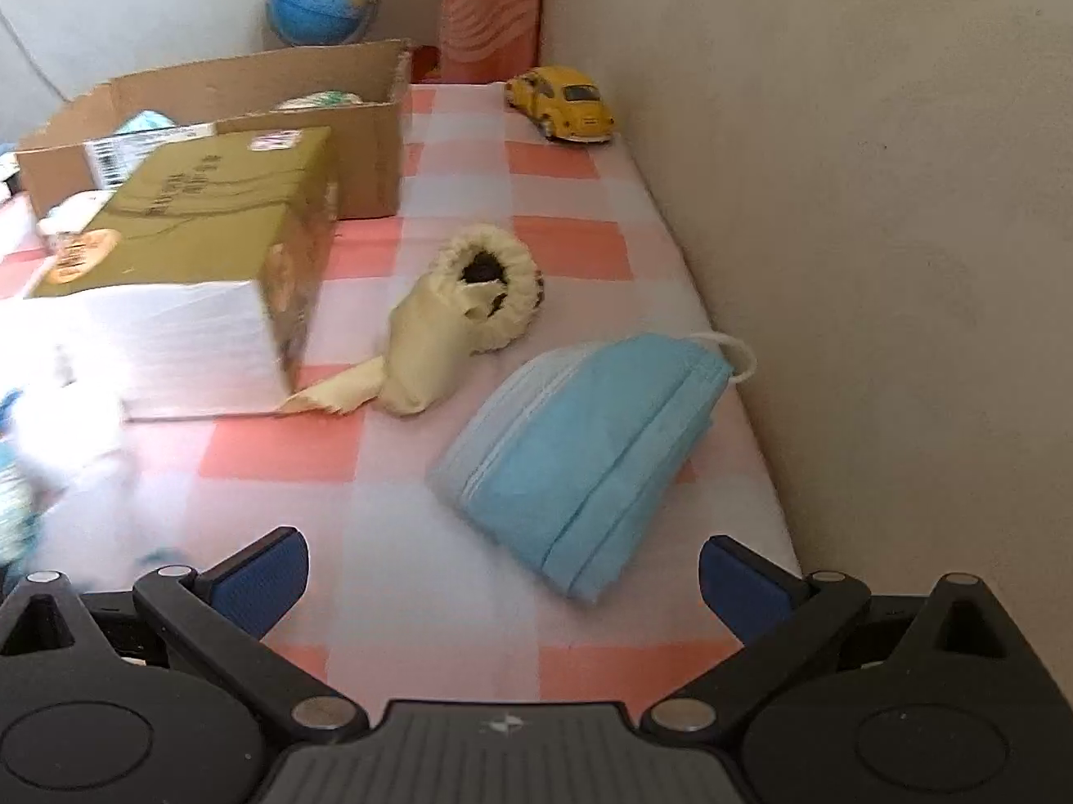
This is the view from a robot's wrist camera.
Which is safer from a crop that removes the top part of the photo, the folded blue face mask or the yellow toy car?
The folded blue face mask.
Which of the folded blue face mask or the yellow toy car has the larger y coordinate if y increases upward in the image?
The yellow toy car.
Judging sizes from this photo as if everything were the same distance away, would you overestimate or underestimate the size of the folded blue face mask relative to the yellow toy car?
Overestimate.
